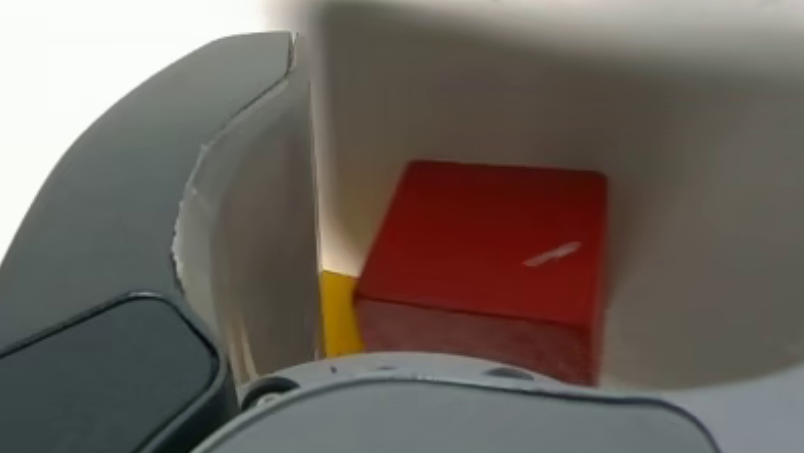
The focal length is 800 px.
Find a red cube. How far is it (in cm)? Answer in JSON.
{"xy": [484, 254], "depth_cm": 14.1}
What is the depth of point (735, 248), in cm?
15.2
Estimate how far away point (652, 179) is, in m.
0.150
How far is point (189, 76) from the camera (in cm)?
10.4
